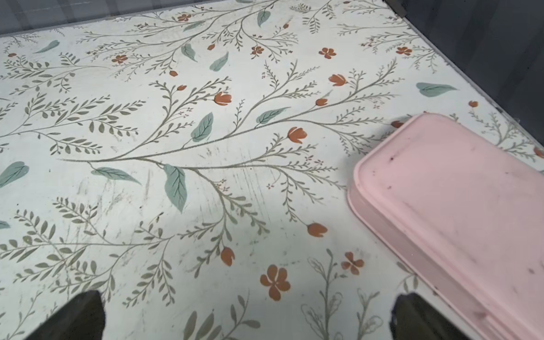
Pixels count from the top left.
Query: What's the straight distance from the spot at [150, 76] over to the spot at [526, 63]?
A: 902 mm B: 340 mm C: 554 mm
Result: B
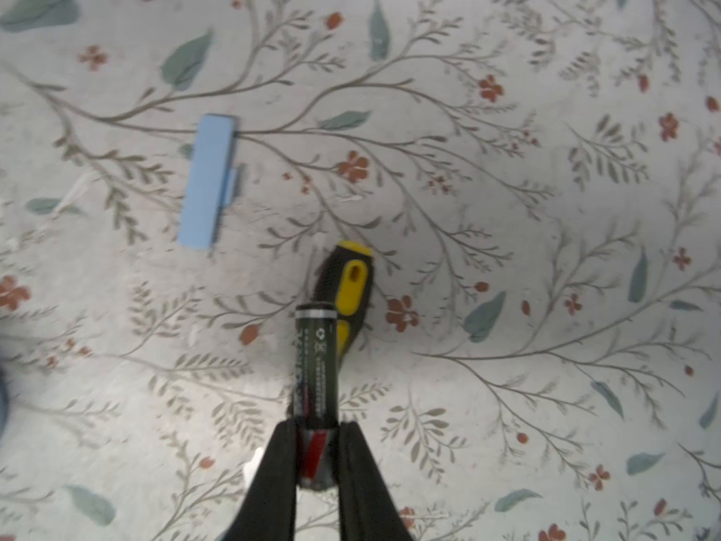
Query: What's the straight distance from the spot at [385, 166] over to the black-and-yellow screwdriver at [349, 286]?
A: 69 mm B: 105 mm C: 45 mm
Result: A
